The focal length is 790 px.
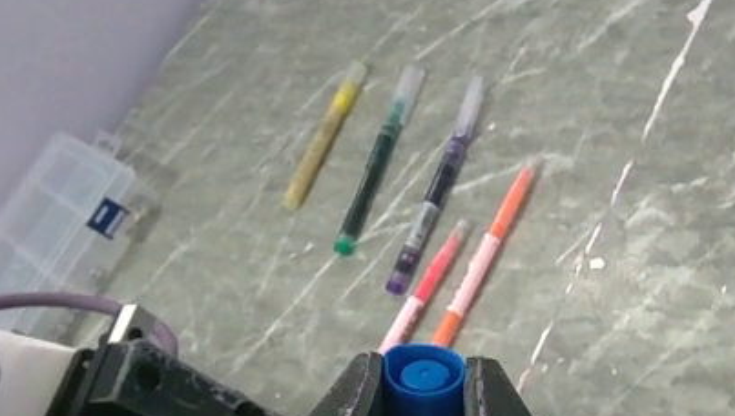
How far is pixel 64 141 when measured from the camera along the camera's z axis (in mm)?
714

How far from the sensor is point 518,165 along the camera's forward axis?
18.18 inches

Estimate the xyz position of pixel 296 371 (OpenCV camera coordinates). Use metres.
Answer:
(-0.042, 0.099, 0.480)

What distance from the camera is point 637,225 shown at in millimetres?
394

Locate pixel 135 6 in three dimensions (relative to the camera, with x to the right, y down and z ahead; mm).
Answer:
(-211, -184, 780)

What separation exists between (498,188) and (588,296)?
0.097m

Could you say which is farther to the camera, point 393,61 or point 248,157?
point 248,157

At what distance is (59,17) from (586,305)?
551 millimetres

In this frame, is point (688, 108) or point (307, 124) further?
point (307, 124)

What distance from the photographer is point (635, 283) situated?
14.88 inches

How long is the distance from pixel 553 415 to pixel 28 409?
23.3 centimetres

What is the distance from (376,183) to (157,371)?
29.8cm

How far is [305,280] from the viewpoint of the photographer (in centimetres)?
51.7

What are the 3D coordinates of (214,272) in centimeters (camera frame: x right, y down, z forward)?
(-10.6, 4.7, 57.5)

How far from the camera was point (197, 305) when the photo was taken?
0.568 metres

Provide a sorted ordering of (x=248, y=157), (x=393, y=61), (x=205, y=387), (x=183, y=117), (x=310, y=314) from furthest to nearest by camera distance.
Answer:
(x=183, y=117), (x=248, y=157), (x=393, y=61), (x=310, y=314), (x=205, y=387)

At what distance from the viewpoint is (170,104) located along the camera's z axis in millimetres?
730

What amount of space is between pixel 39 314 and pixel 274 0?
32.3 centimetres

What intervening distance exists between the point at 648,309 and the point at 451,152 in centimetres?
16.9

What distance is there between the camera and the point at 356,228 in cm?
51.0

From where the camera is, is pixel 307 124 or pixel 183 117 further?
pixel 183 117

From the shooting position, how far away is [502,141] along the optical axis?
0.479 metres

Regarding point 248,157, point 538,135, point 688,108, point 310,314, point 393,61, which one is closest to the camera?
point 688,108
